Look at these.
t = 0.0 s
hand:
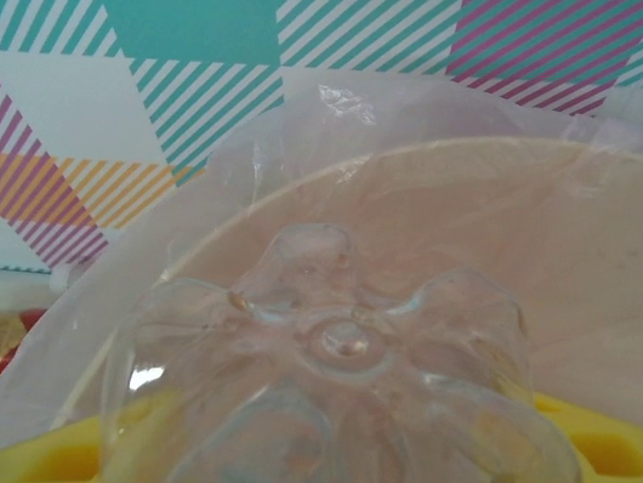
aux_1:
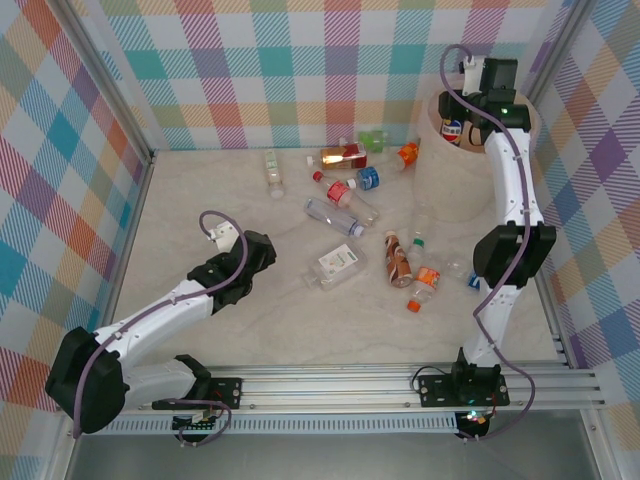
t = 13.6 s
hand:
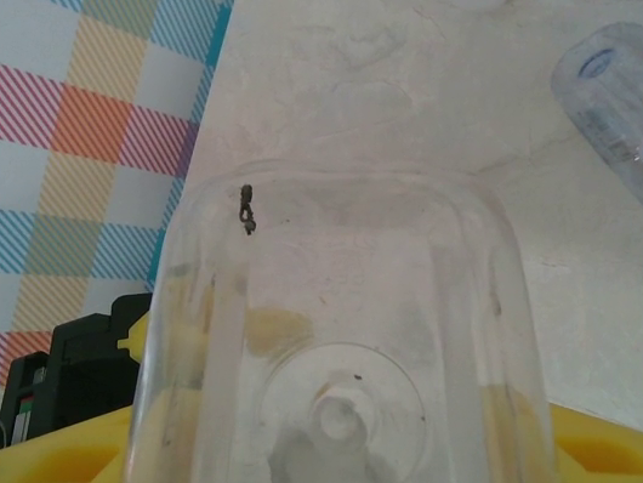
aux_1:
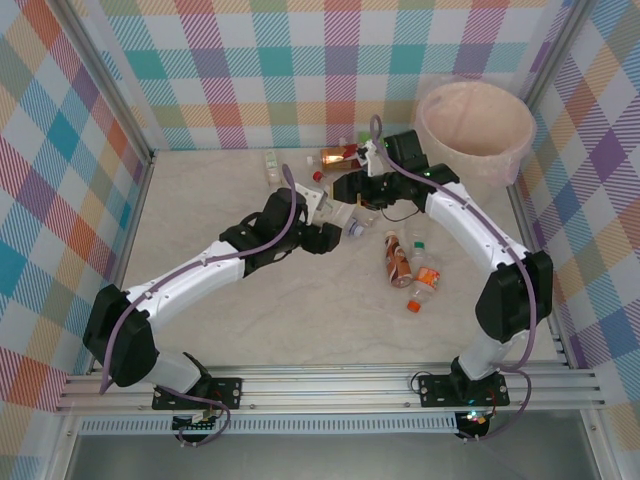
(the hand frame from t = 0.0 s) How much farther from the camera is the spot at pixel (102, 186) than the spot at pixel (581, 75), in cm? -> 12.1 cm
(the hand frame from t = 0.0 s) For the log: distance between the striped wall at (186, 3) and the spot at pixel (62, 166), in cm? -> 18.2 cm
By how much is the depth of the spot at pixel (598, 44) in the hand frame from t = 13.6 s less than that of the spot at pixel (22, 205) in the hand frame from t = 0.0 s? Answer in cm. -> 14.4 cm
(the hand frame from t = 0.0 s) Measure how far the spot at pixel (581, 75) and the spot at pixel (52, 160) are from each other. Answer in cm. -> 34.5 cm
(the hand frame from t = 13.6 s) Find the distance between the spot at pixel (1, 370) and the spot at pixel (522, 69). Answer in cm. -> 73.8 cm
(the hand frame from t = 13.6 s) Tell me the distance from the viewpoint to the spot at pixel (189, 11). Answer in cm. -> 66.0 cm
